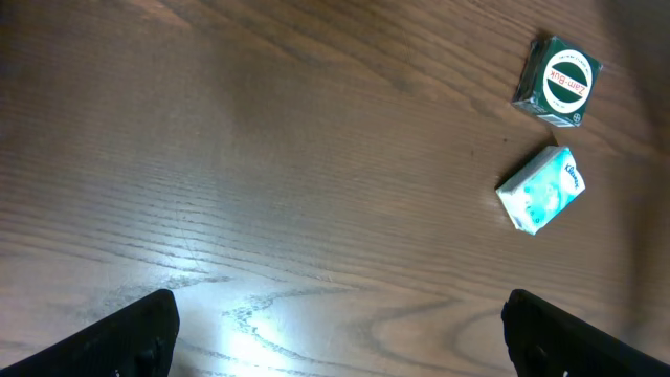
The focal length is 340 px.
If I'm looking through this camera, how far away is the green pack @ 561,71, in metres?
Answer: 0.30 metres
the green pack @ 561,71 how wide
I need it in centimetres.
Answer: 6 centimetres
